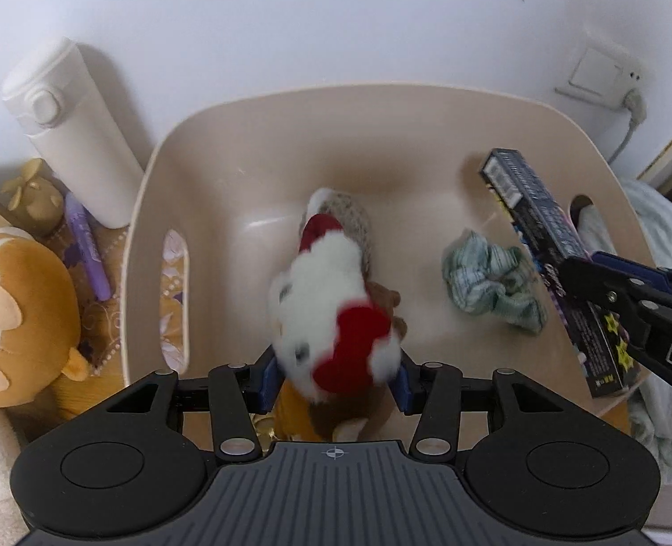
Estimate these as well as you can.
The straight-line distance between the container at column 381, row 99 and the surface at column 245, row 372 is seventeen centimetres.
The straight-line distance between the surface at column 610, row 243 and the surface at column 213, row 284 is twenty-six centimetres.
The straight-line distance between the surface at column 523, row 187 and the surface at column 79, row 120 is twenty-seven centimetres.
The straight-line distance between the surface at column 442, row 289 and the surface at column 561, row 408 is seventeen centimetres.
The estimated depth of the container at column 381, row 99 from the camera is eighteen centimetres.
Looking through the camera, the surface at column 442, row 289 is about twenty-three centimetres away.
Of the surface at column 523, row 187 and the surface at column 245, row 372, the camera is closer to the surface at column 245, row 372.
